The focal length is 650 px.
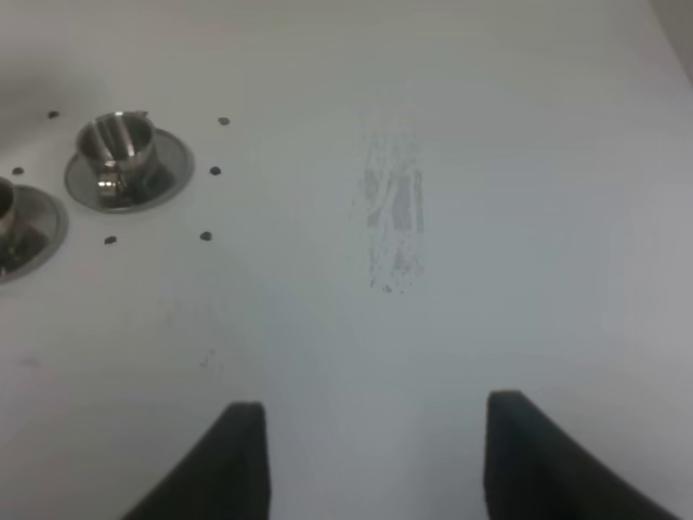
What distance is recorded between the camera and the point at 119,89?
0.563 m

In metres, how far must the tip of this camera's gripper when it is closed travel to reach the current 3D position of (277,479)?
0.239

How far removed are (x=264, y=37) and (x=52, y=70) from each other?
191mm

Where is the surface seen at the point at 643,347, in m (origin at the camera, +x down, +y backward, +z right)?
(0.048, -0.381, 0.173)

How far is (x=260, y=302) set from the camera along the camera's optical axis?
41.4cm

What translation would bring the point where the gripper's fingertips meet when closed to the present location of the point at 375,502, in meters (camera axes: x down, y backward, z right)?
(0.089, -0.211, 0.011)

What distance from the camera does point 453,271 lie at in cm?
42.3

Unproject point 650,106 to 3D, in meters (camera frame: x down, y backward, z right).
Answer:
(-0.124, -0.518, 0.241)

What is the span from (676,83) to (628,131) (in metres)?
0.078

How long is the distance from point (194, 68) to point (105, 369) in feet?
0.992

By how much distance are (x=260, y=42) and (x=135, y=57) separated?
11.3cm

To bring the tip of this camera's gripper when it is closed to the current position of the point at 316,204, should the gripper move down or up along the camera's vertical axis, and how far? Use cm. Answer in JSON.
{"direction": "up", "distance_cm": 7.4}

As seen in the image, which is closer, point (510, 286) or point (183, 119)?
point (510, 286)

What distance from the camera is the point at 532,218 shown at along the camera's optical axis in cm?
44.9

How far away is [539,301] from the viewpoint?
1.326 feet

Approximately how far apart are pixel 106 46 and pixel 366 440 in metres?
0.453

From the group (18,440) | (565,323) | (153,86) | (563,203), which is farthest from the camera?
(153,86)

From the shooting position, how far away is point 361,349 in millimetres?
388

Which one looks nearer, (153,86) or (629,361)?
(629,361)

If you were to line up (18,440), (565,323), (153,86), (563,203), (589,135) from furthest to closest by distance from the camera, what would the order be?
(153,86) → (589,135) → (563,203) → (565,323) → (18,440)

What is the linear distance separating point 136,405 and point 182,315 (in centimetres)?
6.4

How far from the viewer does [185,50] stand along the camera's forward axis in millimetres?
598

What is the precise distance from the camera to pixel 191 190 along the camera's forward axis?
1.582ft

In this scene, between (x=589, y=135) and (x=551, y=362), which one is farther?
(x=589, y=135)

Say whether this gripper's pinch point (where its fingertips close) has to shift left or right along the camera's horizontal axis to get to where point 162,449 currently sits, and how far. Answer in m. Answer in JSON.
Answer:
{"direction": "left", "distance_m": 0.103}

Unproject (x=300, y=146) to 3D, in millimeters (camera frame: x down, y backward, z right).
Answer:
(-91, -508, -34)

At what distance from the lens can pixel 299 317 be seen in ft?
1.329
